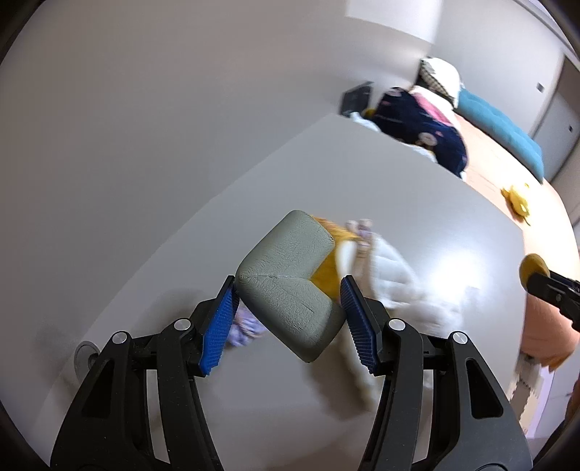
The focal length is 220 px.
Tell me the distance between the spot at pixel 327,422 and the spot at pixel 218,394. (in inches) 4.1 in
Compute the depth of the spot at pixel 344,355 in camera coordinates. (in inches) 7.2 in
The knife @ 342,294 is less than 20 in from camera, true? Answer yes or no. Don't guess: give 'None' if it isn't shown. None
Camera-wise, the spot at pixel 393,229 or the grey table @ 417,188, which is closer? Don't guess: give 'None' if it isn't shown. The spot at pixel 393,229
